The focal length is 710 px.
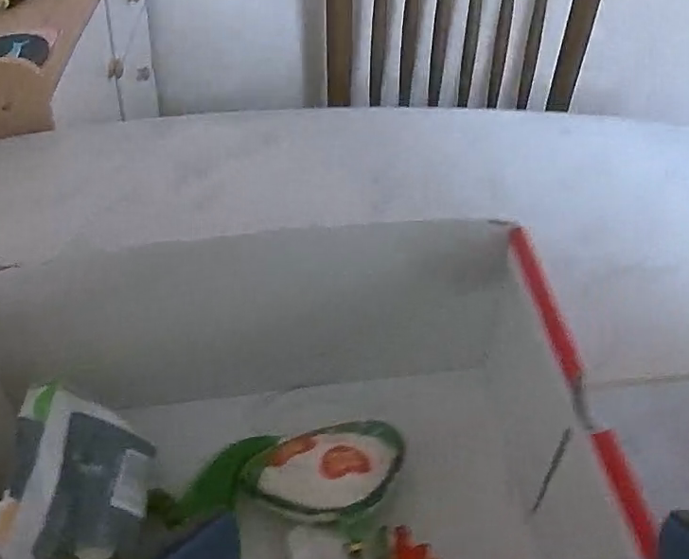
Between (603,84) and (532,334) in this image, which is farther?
(603,84)

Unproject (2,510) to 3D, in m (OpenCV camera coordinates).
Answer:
(-0.139, 0.086, 0.246)

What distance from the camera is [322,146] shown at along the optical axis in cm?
53.6

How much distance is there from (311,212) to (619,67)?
99.3 cm

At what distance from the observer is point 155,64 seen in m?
1.15

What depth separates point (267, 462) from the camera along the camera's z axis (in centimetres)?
30.2

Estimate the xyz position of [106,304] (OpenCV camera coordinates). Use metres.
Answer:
(-0.110, 0.009, 0.314)

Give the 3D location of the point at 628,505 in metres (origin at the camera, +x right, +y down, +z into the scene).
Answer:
(0.097, 0.077, 0.219)

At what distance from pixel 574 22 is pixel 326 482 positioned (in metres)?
0.95

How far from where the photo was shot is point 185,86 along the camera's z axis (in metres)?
1.18

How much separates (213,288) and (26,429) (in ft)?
0.35

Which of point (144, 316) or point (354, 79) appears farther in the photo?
point (354, 79)

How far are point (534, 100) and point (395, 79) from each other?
243 mm

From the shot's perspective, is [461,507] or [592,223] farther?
[592,223]

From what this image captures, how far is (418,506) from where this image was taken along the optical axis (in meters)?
0.32

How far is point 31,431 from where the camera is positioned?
284mm

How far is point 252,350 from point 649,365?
0.751ft

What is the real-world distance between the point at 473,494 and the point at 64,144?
426 mm

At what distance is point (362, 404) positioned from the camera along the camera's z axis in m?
0.37

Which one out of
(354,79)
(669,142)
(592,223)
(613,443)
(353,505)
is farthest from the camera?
(354,79)

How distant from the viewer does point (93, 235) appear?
18.26 inches

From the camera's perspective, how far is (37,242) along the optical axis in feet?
1.51

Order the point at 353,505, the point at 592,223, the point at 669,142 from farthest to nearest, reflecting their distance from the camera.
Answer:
the point at 669,142, the point at 592,223, the point at 353,505
